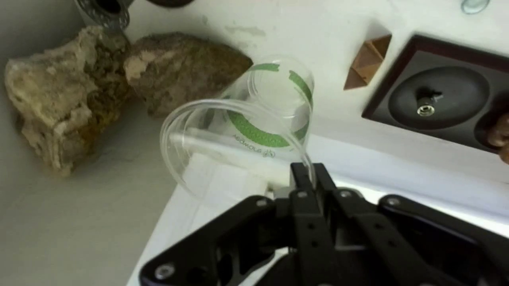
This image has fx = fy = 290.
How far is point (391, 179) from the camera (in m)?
0.372
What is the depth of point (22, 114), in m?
0.289
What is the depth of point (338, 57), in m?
0.300
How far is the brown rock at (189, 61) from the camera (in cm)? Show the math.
True span ≈ 11.2 cm
Edges: (131, 86), (228, 45)
Apparent span = √((228 − 131)² + (86 − 45)²) = 105 px
Depth = focal length × true span / apparent span = 290 × 11.2 / 105 = 30.9 cm
